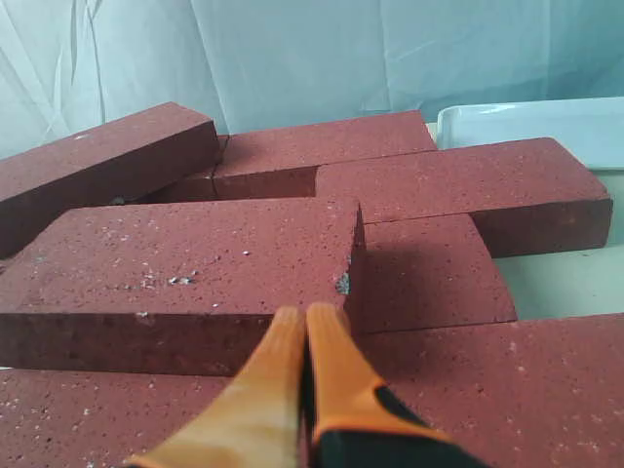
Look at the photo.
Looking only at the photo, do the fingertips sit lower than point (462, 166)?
Yes

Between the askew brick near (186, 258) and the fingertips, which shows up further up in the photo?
The askew brick near (186, 258)

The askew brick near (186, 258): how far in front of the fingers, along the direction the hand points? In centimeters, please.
17.2 centimeters

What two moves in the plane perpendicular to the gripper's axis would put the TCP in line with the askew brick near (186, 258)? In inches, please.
Left: 3.0 inches / down: 2.4 inches

